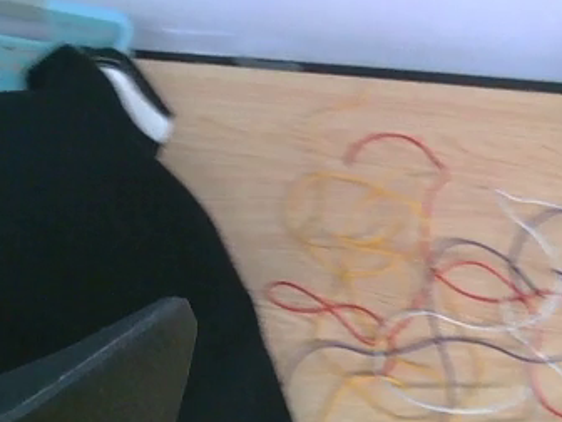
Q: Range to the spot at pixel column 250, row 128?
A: 54 cm
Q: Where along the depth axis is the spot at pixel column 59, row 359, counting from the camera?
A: 11 cm
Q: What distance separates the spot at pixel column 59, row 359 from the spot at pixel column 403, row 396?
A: 34 cm
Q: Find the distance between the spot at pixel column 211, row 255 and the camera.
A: 42 cm
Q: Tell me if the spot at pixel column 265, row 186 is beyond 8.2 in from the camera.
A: yes
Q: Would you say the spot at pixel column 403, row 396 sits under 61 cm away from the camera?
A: yes
